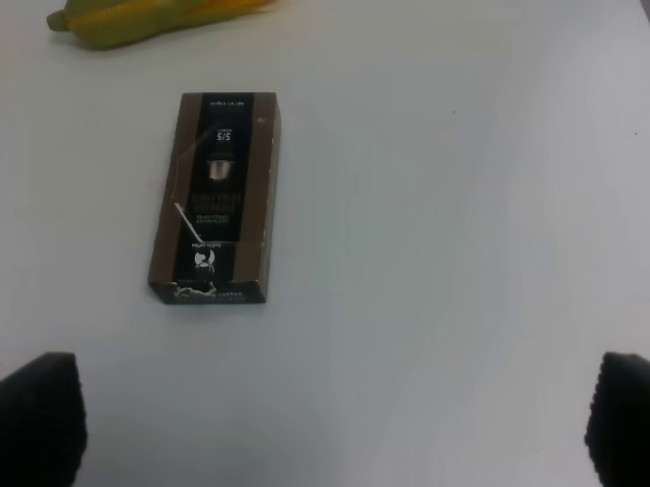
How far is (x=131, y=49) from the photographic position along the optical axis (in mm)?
516

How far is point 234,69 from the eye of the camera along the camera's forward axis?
50.1 centimetres

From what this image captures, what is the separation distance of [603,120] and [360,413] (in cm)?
28.6

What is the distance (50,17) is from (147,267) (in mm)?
240

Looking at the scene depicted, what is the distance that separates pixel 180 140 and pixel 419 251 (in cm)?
17.8

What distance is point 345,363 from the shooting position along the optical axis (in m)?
0.368

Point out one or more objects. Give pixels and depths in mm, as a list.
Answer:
- corn cob (153, 15): 497 mm
- dark box (215, 198): 392 mm

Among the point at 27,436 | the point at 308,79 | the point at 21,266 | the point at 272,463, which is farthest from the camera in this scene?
the point at 308,79

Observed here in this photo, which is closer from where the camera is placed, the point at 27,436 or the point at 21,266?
the point at 27,436

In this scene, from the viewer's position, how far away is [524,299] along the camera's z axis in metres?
0.385

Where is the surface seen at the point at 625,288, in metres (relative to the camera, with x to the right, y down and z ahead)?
(0.189, 0.026, 0.386)

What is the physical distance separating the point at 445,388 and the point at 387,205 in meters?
0.133

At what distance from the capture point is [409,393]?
358mm

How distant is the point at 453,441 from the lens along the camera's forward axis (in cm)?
34.3

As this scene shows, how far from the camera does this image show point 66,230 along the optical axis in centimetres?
42.5

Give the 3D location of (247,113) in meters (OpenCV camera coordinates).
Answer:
(-0.052, -0.093, 0.427)

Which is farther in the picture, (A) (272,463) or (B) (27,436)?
(A) (272,463)

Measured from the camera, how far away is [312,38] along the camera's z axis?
0.516 m
